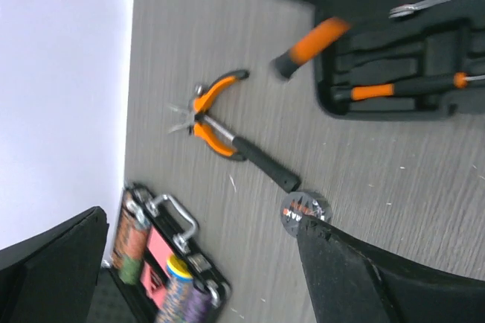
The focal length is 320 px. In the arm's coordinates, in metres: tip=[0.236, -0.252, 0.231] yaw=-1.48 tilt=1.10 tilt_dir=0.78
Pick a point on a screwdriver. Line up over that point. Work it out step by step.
Screwdriver: pixel (430, 85)
Spot straight below the gripper: (395, 182)
Offset right in the image ≈ 0.030 m
Offset up in the image ≈ 0.078 m
Image right, in the arm's axes = (cos(yaw), sin(yaw)) = (cos(-1.48), sin(-1.48)) = (0.091, -0.996)
Image up, in the arm's axes = (-sin(yaw), cos(yaw)) = (0.996, 0.091)
Move = offset right · image right + offset up · image up = 0.030 · (0.091, -0.996) + 0.078 · (0.996, 0.091) = (0.080, -0.023) m
New position = tip + move = (0.236, -0.252) + (0.080, -0.023) = (0.316, -0.275) m
Distance to move = √(0.080² + (-0.023)²) = 0.083 m
Lined up before the move (within 0.02 m)? 0.083 ≥ 0.02, so no
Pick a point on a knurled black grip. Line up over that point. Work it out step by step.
Knurled black grip: pixel (288, 180)
Spot straight below the gripper: (395, 182)
Offset right in the image ≈ -0.105 m
Offset up in the image ≈ -0.007 m
Image right, in the arm's axes = (cos(yaw), sin(yaw)) = (cos(-1.48), sin(-1.48)) = (0.091, -0.996)
Image up, in the arm's axes = (-sin(yaw), cos(yaw)) = (0.996, 0.091)
Move = offset right · image right + offset up · image up = -0.105 · (0.091, -0.996) + (-0.007) · (0.996, 0.091) = (-0.017, 0.104) m
New position = tip + move = (0.236, -0.252) + (-0.017, 0.104) = (0.219, -0.148) m
Distance to move = √((-0.017)² + 0.104²) = 0.105 m
Lined up before the move (within 0.02 m)? 0.105 ≥ 0.02, so no
